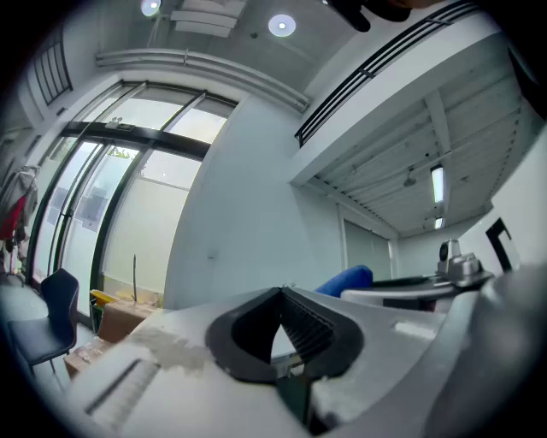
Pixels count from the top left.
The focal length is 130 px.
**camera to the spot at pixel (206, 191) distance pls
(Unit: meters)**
1.190 meters

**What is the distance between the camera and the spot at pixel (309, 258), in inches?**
61.9 inches

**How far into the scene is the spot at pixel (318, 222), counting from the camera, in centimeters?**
181.7 centimeters

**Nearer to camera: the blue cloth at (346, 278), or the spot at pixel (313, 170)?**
the blue cloth at (346, 278)

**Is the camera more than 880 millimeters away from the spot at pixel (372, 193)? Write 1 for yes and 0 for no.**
1

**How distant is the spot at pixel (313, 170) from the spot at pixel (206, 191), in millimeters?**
1263 millimeters

